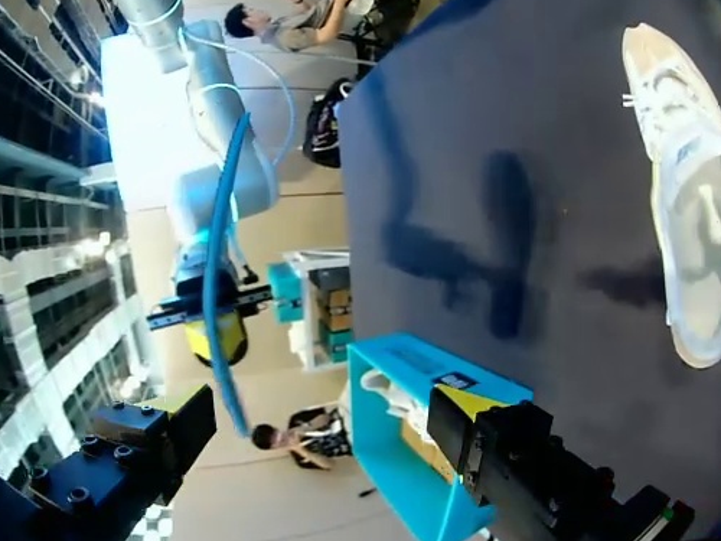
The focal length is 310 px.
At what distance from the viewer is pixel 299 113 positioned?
76.10 inches

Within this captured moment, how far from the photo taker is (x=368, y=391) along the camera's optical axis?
2.171 ft

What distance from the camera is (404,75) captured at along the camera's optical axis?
1.780 feet

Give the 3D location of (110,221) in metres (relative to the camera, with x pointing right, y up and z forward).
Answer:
(-5.164, 1.069, 4.732)

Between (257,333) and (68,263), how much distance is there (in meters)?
4.454

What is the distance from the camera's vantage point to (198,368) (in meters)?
2.242

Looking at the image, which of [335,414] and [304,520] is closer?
[304,520]

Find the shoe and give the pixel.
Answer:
(688,209)

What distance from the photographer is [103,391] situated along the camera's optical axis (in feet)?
12.710

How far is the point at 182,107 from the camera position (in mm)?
1316

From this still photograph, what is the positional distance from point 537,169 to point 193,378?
2756mm

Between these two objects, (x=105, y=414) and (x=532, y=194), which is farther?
(x=532, y=194)

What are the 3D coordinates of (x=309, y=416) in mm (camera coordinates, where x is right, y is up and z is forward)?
(-356, -1079, 2054)

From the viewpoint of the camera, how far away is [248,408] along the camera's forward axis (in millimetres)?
2238

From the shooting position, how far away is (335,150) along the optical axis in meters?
1.582

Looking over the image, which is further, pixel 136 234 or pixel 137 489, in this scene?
pixel 136 234

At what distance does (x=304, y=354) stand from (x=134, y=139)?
5.858 feet

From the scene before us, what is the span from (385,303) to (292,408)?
2.025 metres
